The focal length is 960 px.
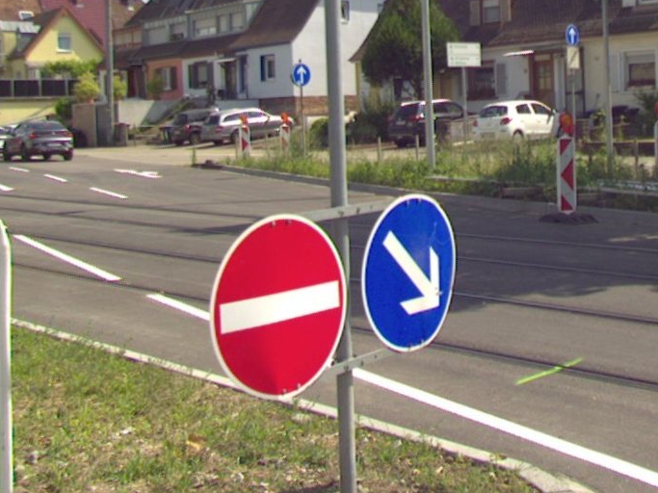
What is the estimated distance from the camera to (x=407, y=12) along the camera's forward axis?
121 feet

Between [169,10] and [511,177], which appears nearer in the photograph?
[511,177]

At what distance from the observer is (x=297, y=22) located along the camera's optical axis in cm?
4835

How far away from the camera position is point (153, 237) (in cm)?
1337

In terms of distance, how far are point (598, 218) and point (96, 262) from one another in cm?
658

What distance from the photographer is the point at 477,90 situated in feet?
123

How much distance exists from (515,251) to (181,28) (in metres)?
50.7

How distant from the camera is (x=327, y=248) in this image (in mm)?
11150

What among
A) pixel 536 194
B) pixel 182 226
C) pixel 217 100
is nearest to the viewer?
pixel 182 226

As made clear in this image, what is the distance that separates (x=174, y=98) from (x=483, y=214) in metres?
45.9

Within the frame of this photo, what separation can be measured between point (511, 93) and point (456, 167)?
18.3 metres

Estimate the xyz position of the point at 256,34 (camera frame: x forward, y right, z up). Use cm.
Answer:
(5103, -379, 1098)

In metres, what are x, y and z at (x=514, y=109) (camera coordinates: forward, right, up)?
(29.84, 5.90, 4.20)

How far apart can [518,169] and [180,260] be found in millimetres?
7448

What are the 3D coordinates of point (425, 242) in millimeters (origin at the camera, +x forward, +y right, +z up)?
(11408, 1158, 47)

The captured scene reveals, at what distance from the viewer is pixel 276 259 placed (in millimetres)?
10540

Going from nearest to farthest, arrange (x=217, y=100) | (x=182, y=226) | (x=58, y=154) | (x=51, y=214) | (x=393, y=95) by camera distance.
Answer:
(x=182, y=226), (x=51, y=214), (x=58, y=154), (x=393, y=95), (x=217, y=100)

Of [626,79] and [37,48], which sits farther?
[37,48]

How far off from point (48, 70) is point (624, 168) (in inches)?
2326

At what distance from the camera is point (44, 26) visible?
253 feet

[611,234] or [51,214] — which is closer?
[611,234]

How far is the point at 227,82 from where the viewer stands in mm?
53126

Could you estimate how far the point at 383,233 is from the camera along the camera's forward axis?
1234cm
